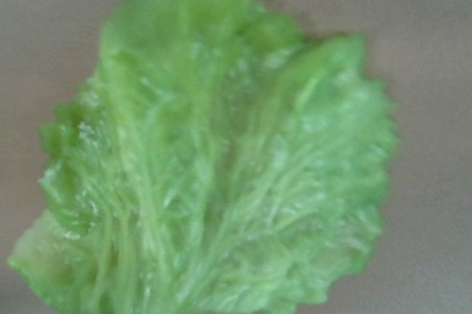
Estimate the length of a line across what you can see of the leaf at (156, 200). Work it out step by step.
Actual span ≈ 11.3 cm
Edge pixels: (39, 297), (357, 37)
Apparent span = √((357 − 39)² + (297 − 37)²) = 411 px
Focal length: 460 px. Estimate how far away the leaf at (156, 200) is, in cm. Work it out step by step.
Depth = focal length × actual span / apparent span = 460 × 11.3 / 411 = 12.6 cm
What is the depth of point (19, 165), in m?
0.148
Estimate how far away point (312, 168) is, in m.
0.126
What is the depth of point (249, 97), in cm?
11.9
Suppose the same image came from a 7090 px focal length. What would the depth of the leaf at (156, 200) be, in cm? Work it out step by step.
Depth = focal length × actual span / apparent span = 7090 × 11.3 / 411 = 194.9 cm
